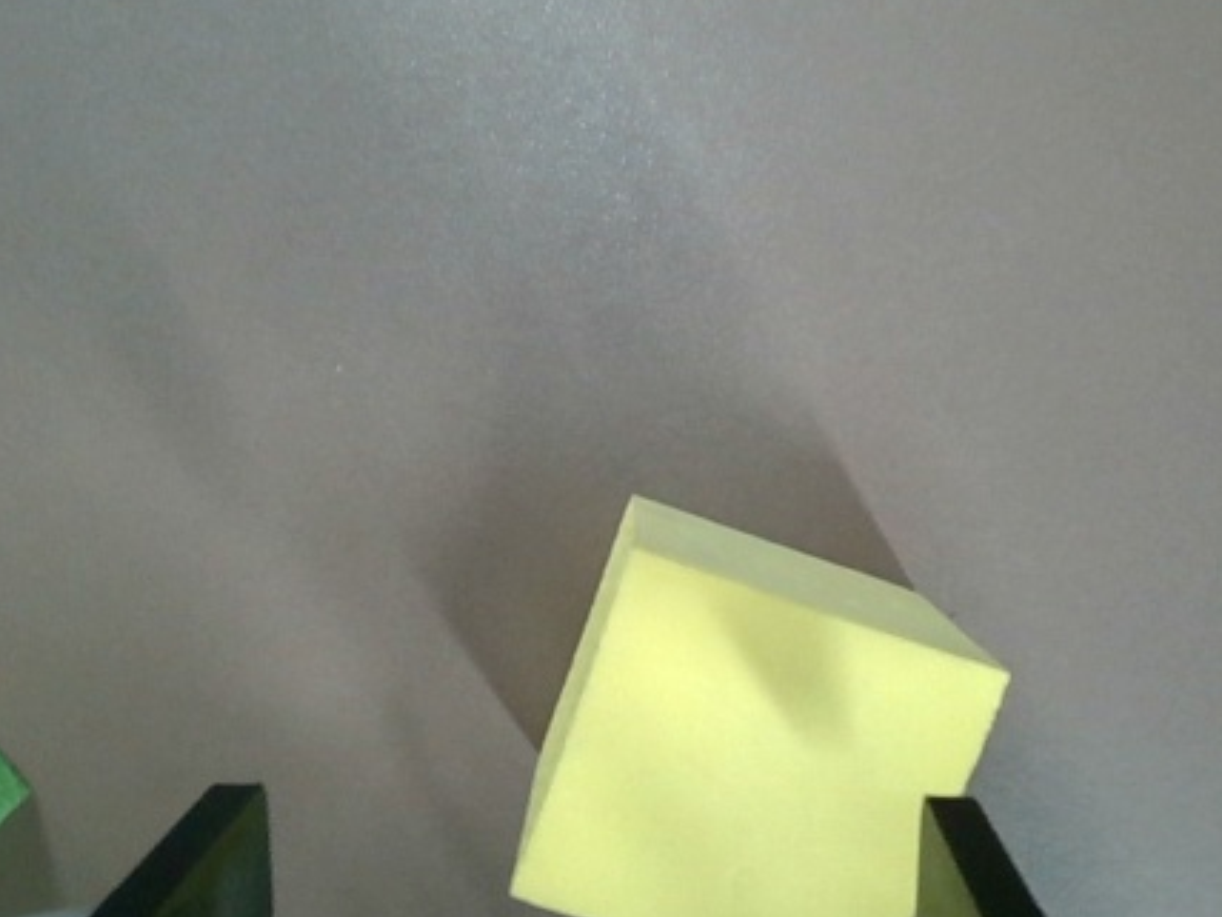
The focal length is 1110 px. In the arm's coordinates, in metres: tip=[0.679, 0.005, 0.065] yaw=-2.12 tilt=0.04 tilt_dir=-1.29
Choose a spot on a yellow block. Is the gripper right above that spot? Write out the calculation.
Yellow block: pixel (758, 778)
Where the gripper would land: (598, 823)
Error right in the image: about 0.025 m
Error up in the image: about 0.006 m
Image right, in the arm's axes = (cos(yaw), sin(yaw)) = (cos(-2.12), sin(-2.12)) = (-0.522, -0.853)
Image up, in the arm's axes = (-sin(yaw), cos(yaw)) = (0.853, -0.522)
Move = error right * image right + error up * image up = 0.025 * (-0.522, -0.853) + 0.006 * (0.853, -0.522) = (-0.008, -0.024) m
Goal = tip + move = (0.679, 0.005) + (-0.008, -0.024) = (0.671, -0.019) m
Length of the move = sqrt((-0.008)^2 + (-0.024)^2) = 0.025 m
Lined up (within 0.02 m)? 0.025 >= 0.02, so no
